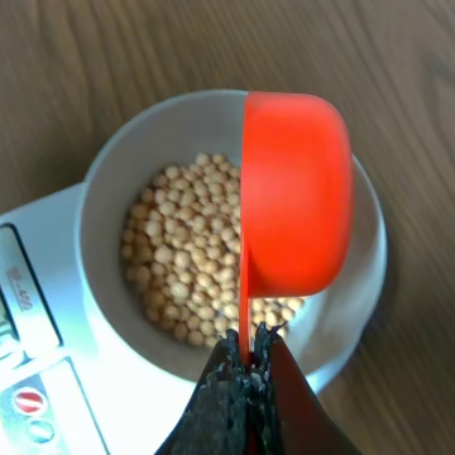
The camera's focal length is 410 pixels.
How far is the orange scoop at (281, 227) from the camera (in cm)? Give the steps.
Actual size ≈ 2.7 cm
Edge pixels: (241, 227), (350, 229)
Size in the image = √((350 − 241)² + (229 − 227)²) = 109 px
Distance = focal length × actual size ÷ size in the image = 410 × 2.7 ÷ 109 = 10.2 cm
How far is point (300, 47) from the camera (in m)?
0.29
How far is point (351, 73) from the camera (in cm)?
29.0
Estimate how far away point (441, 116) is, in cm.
29.1
